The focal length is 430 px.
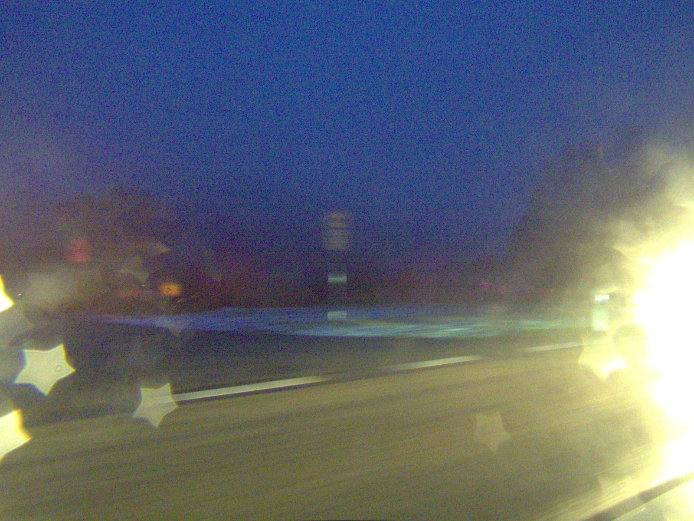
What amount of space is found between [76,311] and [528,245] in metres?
59.2

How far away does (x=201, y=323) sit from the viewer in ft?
45.8

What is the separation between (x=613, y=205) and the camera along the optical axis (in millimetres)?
33637

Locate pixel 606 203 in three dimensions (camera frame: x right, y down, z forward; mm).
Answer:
(19641, -4139, 32293)

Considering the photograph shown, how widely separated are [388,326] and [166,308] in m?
12.9

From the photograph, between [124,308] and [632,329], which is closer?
[632,329]

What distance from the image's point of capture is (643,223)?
32.7 meters

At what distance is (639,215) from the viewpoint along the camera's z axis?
1292 inches

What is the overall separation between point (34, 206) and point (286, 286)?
1282 centimetres

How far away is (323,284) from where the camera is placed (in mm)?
26558

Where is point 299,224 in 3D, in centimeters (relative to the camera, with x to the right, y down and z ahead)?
(-134, -97, 1207)

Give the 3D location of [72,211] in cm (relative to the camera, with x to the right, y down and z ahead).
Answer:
(-1391, -239, 2171)

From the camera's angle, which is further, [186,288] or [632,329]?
[186,288]

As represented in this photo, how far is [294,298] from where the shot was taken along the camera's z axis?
21499 millimetres

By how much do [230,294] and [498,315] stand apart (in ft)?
40.9

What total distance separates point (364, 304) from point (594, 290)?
37.4ft

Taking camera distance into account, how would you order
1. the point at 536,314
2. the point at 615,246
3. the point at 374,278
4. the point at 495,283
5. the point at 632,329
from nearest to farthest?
the point at 632,329
the point at 536,314
the point at 374,278
the point at 495,283
the point at 615,246

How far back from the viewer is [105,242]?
2259 centimetres

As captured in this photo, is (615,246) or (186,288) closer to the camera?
(186,288)

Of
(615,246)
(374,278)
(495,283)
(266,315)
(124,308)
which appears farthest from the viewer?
(615,246)

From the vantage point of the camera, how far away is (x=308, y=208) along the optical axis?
477 inches

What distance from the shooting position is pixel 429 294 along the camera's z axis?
26224 millimetres

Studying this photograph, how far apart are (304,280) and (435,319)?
1164cm
